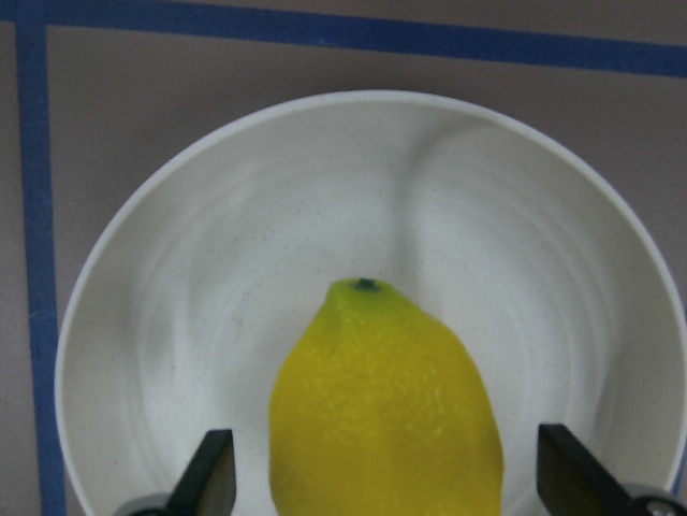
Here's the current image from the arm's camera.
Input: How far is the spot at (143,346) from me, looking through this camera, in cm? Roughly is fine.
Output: About 17 cm from the camera.
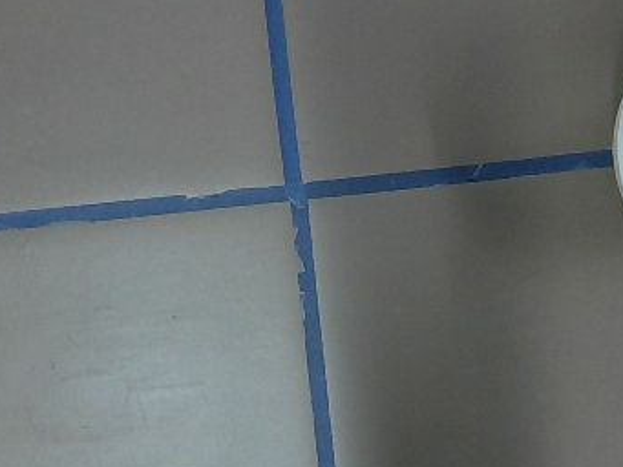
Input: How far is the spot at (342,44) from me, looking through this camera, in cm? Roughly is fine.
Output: About 49 cm from the camera.
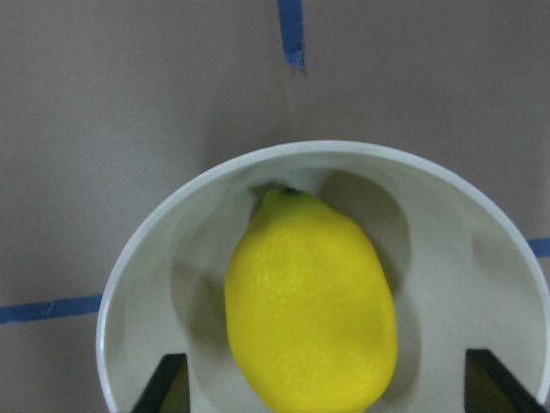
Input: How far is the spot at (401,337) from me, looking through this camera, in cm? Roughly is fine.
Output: About 22 cm from the camera.
